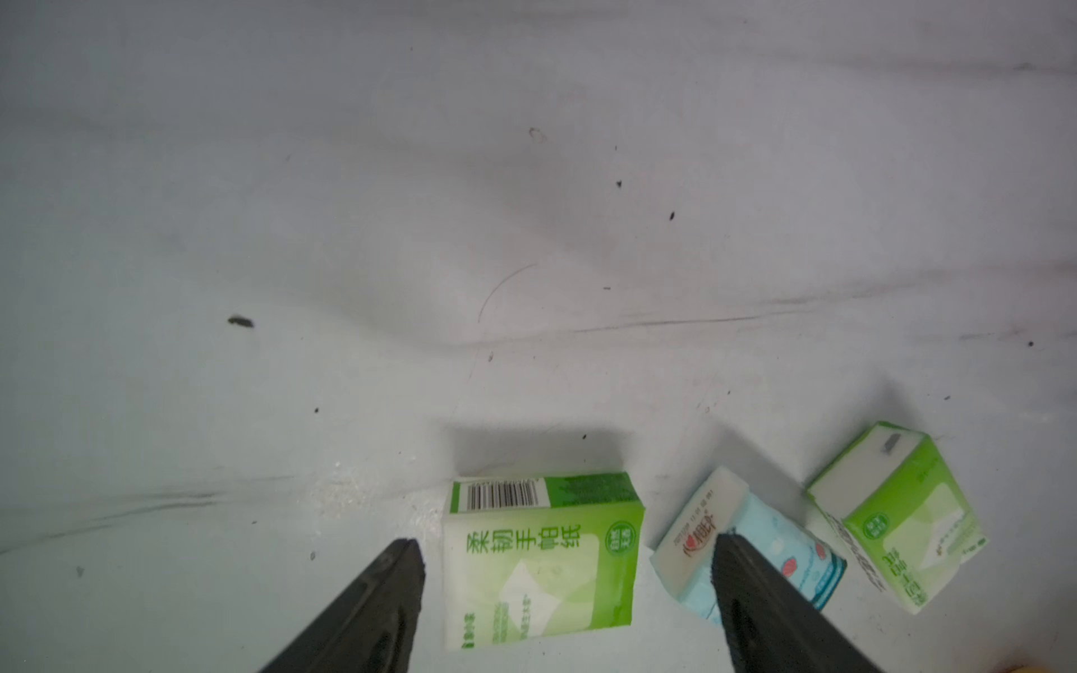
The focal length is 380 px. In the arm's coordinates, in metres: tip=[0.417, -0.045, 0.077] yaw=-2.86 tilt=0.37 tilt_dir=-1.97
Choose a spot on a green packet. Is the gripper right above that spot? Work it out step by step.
Green packet: at (540, 538)
Spot straight below the gripper: (515, 441)
Offset right in the picture ≈ 0.005 m
Offset up in the picture ≈ -0.023 m
Picture right, in the arm's axes = (cos(yaw), sin(yaw)) = (cos(-2.86), sin(-2.86)) = (-0.961, -0.278)
Picture up, in the arm's axes = (-sin(yaw), cos(yaw)) = (0.278, -0.961)
Move = offset right × picture right + offset up × picture up = 0.005 × (-0.961, -0.278) + (-0.023) × (0.278, -0.961) = (-0.011, 0.021) m
New position = tip + move = (0.417, -0.045) + (-0.011, 0.021) = (0.406, -0.024) m
Length of the move = √((-0.011)² + 0.021²) = 0.024 m
Lined up (within 0.02 m)? 0.024 ≥ 0.02, so no
